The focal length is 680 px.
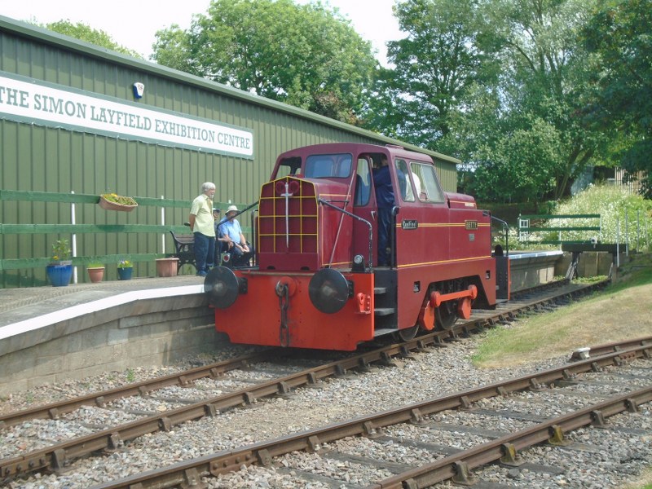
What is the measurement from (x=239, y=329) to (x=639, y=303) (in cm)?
715

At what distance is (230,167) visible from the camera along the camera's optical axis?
14555 millimetres

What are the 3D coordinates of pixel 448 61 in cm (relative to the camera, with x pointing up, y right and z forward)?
(1062, 712, 3962)

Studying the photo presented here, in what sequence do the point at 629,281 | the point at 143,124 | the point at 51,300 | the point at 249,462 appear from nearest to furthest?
the point at 249,462 < the point at 51,300 < the point at 143,124 < the point at 629,281

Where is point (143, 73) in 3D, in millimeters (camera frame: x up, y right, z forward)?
(3083, -3303, 12328)

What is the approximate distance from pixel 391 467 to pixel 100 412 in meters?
3.07

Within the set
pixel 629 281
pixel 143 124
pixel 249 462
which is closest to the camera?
pixel 249 462

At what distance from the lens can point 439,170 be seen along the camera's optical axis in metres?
25.4

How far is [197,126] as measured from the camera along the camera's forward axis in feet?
44.2

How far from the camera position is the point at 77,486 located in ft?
15.3

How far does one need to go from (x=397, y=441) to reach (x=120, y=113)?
833 centimetres

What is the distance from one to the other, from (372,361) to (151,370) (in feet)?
9.38

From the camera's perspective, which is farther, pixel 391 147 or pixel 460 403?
pixel 391 147

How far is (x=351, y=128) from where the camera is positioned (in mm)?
18859

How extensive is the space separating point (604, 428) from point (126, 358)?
552 centimetres

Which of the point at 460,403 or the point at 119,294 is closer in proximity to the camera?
the point at 460,403

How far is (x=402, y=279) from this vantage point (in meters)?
8.76

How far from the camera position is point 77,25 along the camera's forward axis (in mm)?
54750

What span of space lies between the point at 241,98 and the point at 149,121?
9.33 ft

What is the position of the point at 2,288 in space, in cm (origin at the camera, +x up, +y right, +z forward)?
(-63, -466, 985)

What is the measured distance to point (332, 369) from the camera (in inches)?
331

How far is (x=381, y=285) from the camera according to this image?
8805mm

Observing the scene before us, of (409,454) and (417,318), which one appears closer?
(409,454)
